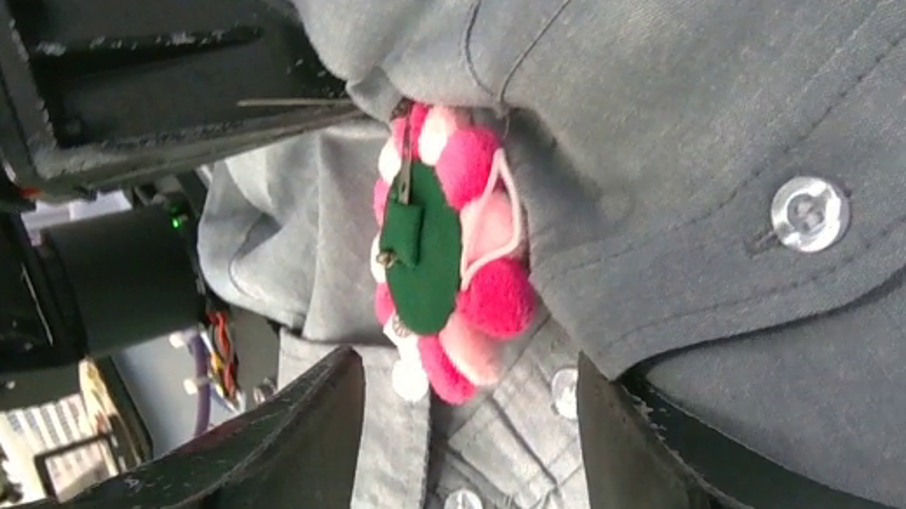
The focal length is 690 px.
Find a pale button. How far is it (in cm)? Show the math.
Pixel: (807, 213)
Endpoints: (770, 215), (849, 215)
Apparent size = 849 - 770 = 79 px
Real size: about 1.1 cm
Distance = focal length * real size / apparent size = 690 * 1.1 / 79 = 9.6 cm
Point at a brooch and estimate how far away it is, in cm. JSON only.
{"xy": [448, 255], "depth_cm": 14.2}
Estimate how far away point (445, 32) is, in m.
0.132
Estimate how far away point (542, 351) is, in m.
0.161
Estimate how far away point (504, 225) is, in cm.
13.6
